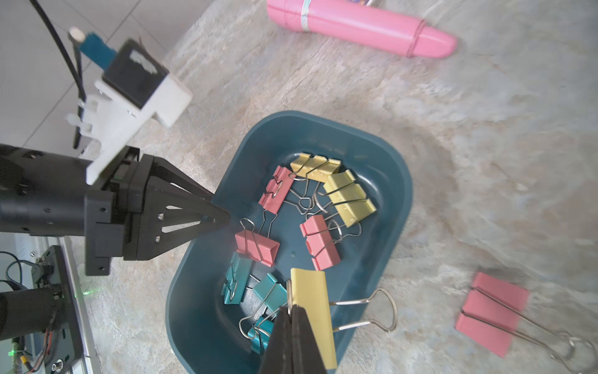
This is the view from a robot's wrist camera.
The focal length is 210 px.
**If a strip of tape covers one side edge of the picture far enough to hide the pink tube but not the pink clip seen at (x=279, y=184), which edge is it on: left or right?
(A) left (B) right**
(B)

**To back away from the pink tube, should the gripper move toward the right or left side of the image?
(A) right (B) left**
(B)

